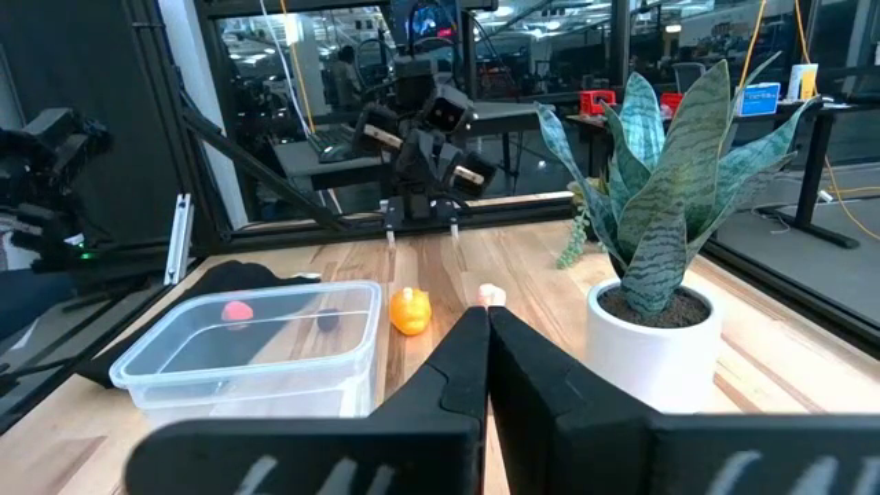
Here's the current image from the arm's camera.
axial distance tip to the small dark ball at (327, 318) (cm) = 26.2
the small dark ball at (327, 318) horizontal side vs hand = left
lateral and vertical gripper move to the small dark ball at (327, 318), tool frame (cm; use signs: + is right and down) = -12.0, 14.5
